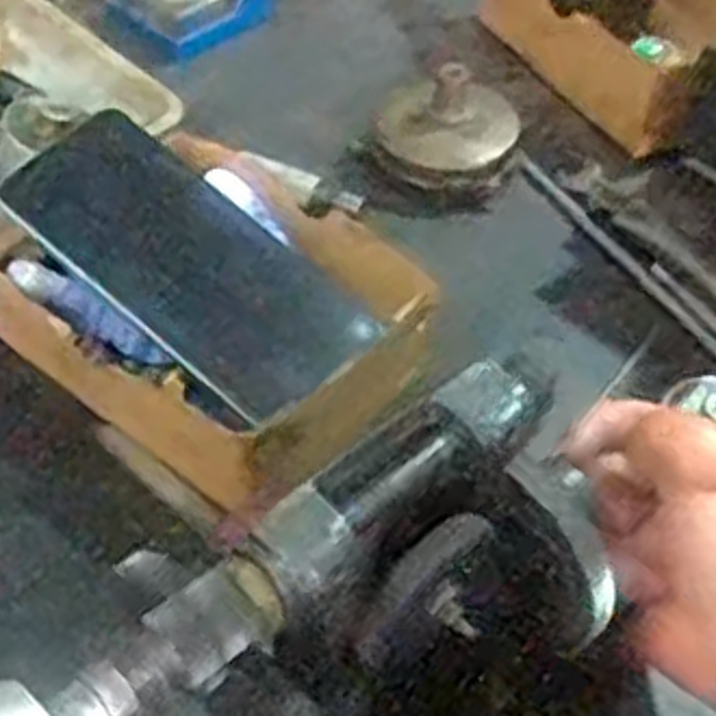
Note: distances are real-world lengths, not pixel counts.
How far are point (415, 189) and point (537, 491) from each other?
30.8cm

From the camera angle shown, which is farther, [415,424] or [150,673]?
[415,424]

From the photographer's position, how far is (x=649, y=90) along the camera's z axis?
0.68 metres

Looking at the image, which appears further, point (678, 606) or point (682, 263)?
point (682, 263)

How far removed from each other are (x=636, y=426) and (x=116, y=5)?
1.483 ft

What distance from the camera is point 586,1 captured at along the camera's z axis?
0.73 m

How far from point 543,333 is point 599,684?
0.19 m

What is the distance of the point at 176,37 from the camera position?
73.3cm

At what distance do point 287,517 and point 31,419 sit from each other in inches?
9.92

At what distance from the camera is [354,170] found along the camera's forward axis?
0.66m

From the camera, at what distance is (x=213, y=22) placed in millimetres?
719

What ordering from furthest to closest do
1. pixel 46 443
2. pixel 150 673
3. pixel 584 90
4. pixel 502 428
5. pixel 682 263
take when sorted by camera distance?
pixel 584 90
pixel 682 263
pixel 46 443
pixel 502 428
pixel 150 673

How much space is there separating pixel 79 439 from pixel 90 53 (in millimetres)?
206

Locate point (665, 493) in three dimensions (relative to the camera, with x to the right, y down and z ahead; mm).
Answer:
(101, 45, 434)

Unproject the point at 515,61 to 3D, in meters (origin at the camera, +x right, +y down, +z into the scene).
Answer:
(0.091, -0.172, 0.755)

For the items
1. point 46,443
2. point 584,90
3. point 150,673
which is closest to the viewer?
point 150,673

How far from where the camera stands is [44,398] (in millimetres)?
549

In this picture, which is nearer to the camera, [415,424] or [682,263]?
[415,424]

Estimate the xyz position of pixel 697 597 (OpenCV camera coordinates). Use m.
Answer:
(0.111, 0.078, 0.433)

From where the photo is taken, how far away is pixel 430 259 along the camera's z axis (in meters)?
0.64

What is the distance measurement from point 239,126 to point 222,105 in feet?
0.05

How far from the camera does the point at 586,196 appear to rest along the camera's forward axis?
66.3 cm

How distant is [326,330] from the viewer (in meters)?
0.56
